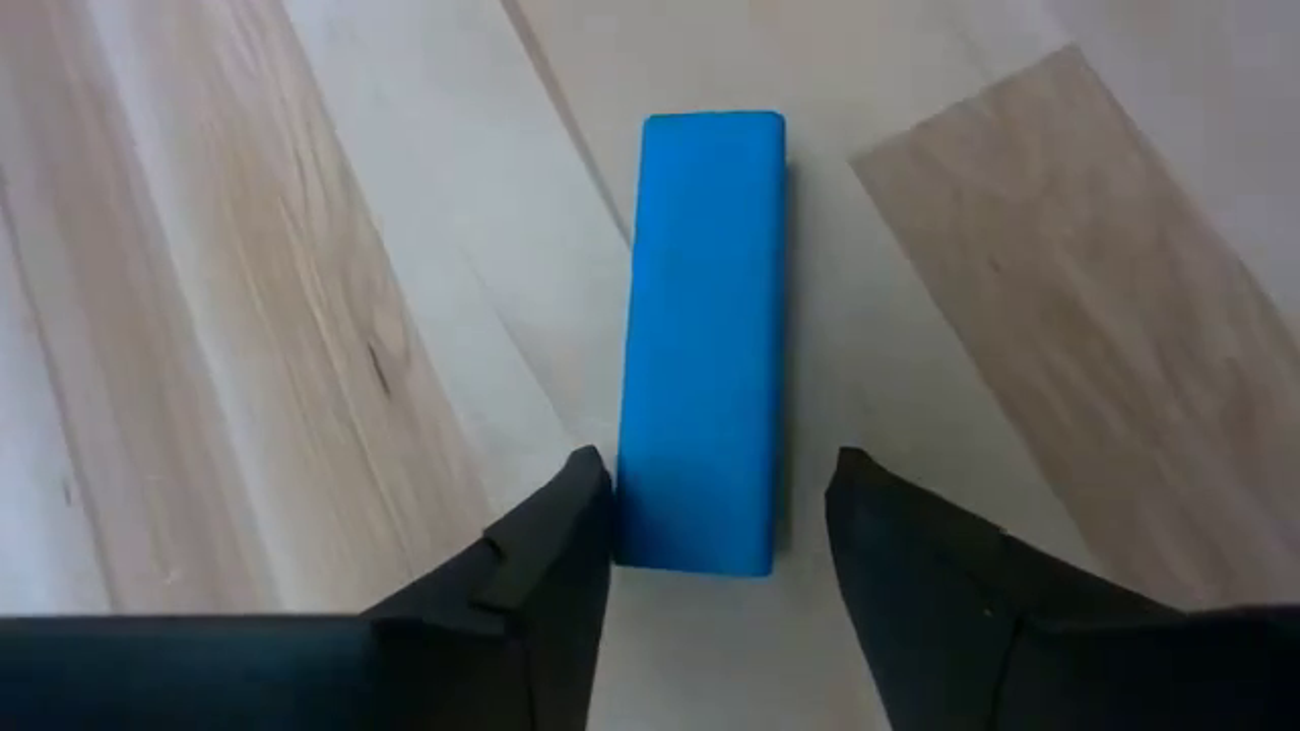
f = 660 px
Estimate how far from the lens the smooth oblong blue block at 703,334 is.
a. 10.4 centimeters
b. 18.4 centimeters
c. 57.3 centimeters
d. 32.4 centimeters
a

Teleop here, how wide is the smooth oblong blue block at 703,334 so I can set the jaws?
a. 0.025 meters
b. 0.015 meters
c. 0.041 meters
a

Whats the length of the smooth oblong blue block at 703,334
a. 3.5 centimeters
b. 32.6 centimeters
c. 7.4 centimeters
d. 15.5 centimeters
c

